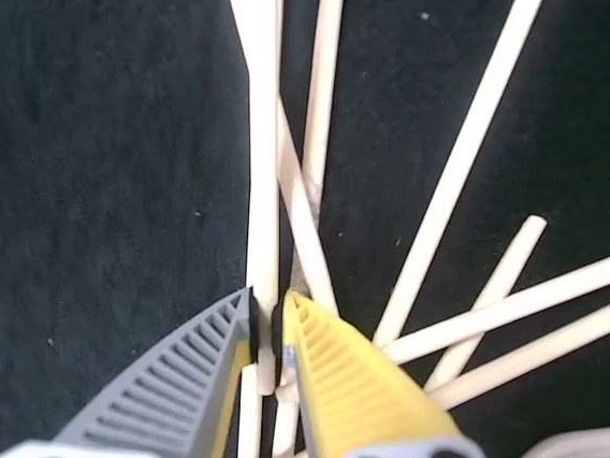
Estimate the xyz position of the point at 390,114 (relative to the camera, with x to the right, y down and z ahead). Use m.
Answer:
(0.022, -0.030, 0.128)

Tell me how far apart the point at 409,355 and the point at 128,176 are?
3.48 inches

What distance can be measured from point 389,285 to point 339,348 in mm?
32

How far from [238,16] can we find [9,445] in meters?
0.137

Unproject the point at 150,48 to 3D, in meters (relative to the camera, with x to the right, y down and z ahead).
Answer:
(-0.041, -0.048, 0.128)

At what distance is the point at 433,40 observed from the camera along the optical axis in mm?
126

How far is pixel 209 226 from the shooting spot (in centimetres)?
13.2

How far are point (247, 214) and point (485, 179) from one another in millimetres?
63

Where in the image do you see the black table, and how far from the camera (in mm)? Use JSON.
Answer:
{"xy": [82, 191], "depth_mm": 131}

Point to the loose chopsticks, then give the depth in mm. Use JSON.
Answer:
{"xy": [467, 159], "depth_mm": 129}

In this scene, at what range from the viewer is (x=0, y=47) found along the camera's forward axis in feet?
0.420

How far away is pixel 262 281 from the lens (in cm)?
12.9

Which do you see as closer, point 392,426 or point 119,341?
point 392,426

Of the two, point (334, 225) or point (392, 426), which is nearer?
point (392, 426)

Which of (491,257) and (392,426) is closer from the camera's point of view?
(392,426)

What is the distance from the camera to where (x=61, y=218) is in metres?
0.132

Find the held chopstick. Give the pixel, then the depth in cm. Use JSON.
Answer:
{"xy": [263, 191], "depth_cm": 12.5}

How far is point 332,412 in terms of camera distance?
0.090m

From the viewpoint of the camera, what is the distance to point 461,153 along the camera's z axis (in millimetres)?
129

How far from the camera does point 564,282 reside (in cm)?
12.7
